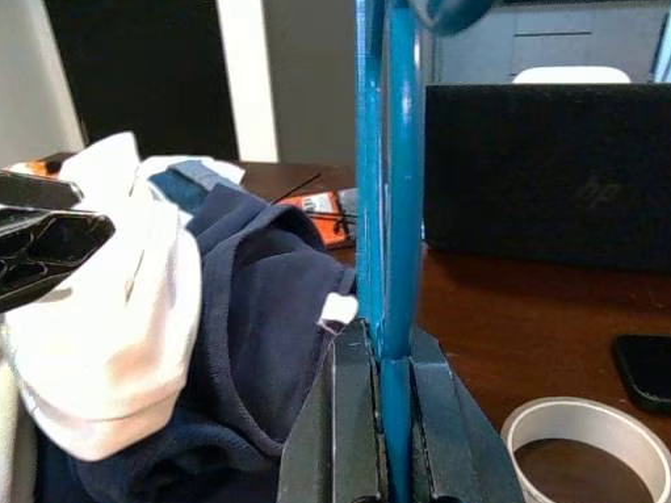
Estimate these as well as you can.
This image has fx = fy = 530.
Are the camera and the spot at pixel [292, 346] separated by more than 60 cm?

no

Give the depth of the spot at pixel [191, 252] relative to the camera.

24.2 cm.

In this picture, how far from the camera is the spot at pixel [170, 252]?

I'd say 23.0 cm.

